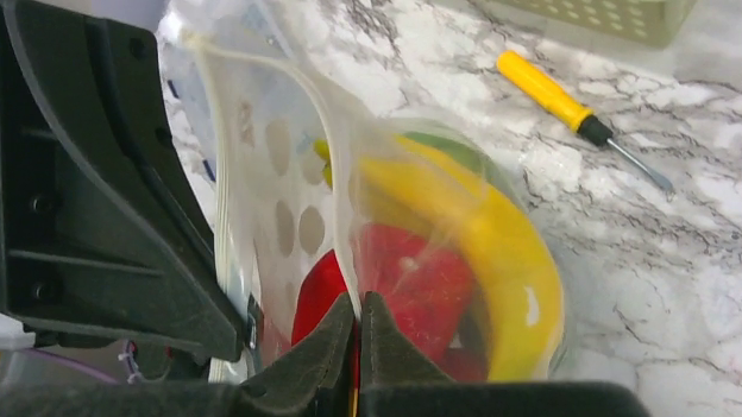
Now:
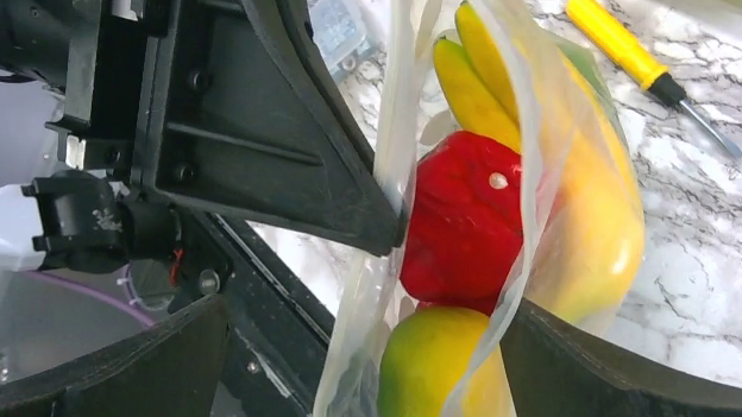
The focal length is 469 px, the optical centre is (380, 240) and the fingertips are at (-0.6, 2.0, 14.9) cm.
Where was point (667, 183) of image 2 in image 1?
[610, 211]
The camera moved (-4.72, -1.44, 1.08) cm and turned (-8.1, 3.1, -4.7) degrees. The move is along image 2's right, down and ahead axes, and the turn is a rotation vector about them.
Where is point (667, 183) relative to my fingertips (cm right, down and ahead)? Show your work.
Match in image 1: (610, 211)
Lens distortion: small
Corrected for the turn = (610, 211) rotated by (8.1, -3.1, 4.7) degrees = (587, 163)
Parallax in x = 587 - 667 = -80 px
Pixels from centre = 587 - 380 = 207 px
Depth = (focal length * move right - pixels from centre * move ahead) / parallax = (469 * (-4.72) - 207 * 1.08) / (-80) = (-2213.68 - 223.56) / (-80) = -2437.24 / (-80) = 30.5 cm
Right of the camera ≈ 19.0 cm
Down from the camera ≈ -3.7 cm
From the fingertips = (right, down, depth) - fingertips = (19.0, -3.7, 30.5) - (-0.6, 2.0, 14.9) = (19.6, -5.7, 15.6) cm
Would the fingertips close on that exact spot? no
